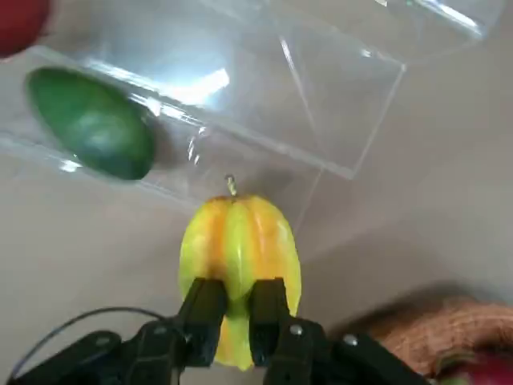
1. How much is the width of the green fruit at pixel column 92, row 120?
About 2.1 in, judging by the image.
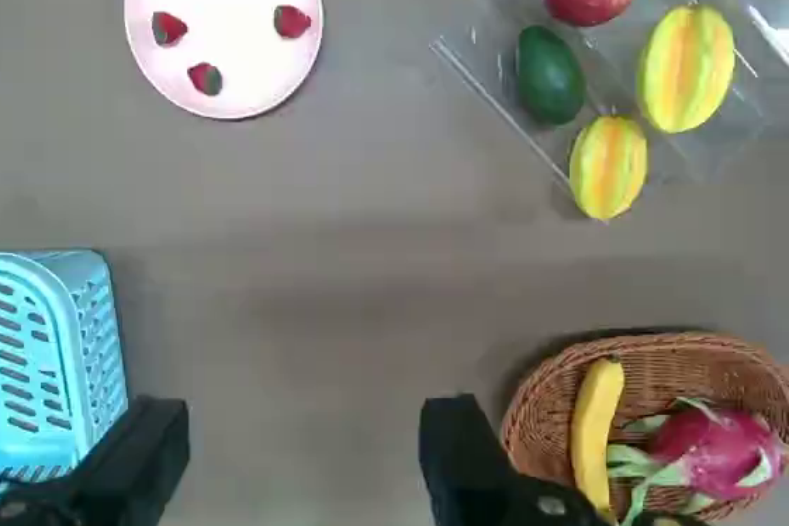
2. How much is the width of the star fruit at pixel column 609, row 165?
About 2.9 in, judging by the image.
